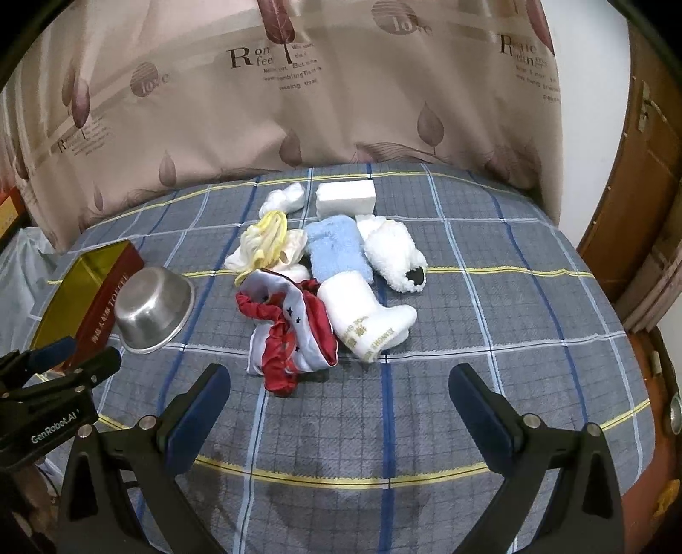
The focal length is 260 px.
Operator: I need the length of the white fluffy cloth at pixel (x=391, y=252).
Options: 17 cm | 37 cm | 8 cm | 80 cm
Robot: 8 cm
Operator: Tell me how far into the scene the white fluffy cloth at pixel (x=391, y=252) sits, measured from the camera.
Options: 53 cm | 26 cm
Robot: 26 cm
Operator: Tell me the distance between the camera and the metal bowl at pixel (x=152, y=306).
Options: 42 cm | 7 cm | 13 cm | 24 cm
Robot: 24 cm
